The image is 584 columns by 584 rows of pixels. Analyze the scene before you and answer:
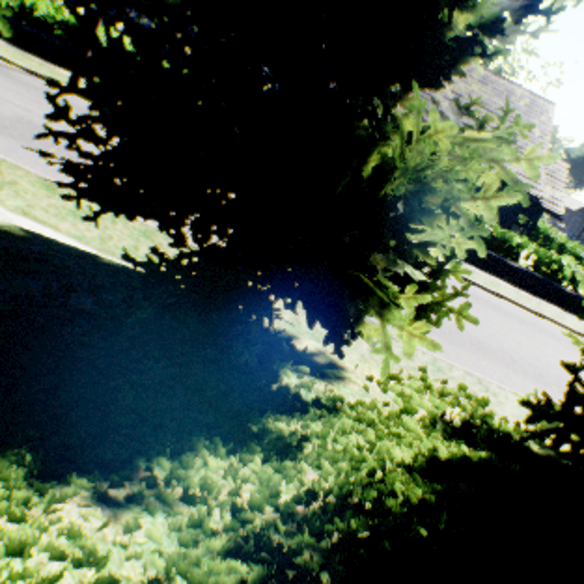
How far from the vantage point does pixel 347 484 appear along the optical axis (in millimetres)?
3738

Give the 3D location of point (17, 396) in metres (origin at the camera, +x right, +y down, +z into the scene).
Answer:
(-1.46, 0.56, 3.51)

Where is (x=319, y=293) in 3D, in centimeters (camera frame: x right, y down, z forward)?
(25, 1, 494)

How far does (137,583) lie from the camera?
259cm

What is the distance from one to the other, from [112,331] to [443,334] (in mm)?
8994

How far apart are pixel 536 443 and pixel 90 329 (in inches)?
172

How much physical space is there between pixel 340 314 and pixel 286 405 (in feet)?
2.67

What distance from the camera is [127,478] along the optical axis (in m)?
3.31

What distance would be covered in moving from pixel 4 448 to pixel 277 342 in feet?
9.13

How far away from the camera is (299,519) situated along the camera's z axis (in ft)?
11.3

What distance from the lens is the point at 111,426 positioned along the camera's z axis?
364cm

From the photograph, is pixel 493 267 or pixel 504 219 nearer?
pixel 493 267

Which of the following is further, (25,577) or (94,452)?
(94,452)

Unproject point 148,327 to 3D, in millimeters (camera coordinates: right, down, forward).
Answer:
(-1085, 271, 4874)

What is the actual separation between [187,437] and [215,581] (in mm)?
1145

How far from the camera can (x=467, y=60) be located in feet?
14.3

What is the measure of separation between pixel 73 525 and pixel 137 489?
51cm

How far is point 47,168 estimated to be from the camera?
37.7 feet

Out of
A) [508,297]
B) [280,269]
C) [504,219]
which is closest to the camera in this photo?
[280,269]

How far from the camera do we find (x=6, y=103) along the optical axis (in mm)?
14486

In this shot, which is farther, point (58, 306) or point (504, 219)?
point (504, 219)

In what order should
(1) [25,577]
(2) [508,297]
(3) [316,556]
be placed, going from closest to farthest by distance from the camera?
(1) [25,577] < (3) [316,556] < (2) [508,297]

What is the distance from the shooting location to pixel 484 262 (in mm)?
22298
